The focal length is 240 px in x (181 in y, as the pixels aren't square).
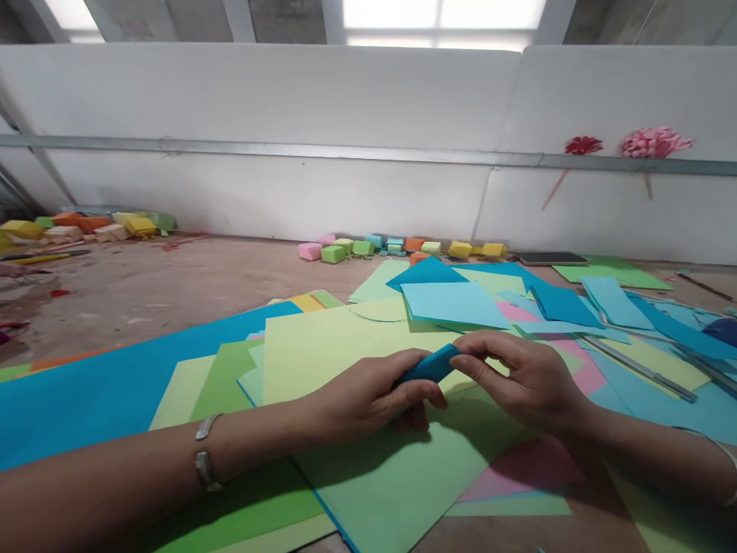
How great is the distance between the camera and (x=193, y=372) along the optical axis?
0.294 metres

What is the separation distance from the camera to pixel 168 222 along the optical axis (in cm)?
76.1

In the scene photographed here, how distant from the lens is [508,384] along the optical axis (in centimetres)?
17.1

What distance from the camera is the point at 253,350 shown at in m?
0.316

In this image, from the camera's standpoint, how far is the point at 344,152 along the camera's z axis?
53.6 centimetres

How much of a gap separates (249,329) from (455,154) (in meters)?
0.571

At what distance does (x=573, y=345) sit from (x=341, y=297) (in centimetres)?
35.1

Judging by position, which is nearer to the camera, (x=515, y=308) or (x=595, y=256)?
(x=515, y=308)

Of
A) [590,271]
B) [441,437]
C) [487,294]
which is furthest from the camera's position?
[590,271]

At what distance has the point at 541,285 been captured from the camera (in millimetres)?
449

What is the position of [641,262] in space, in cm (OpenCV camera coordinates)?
(72.2, -4.9, 56.9)

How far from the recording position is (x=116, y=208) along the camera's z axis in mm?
833

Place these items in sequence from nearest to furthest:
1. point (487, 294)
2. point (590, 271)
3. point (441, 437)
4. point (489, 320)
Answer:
point (441, 437)
point (489, 320)
point (487, 294)
point (590, 271)

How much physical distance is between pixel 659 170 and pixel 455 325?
0.580m

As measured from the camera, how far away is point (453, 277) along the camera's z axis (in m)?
0.457

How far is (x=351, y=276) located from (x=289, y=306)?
0.481 ft

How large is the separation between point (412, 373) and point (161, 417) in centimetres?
23.8

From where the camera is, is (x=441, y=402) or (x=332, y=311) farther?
(x=332, y=311)

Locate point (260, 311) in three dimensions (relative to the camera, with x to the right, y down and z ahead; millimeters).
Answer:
(-164, 72, 395)

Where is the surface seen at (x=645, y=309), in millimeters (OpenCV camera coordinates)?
(465, 74, 362)

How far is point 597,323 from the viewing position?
1.099ft

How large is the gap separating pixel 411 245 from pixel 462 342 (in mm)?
407

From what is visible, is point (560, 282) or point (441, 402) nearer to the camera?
point (441, 402)
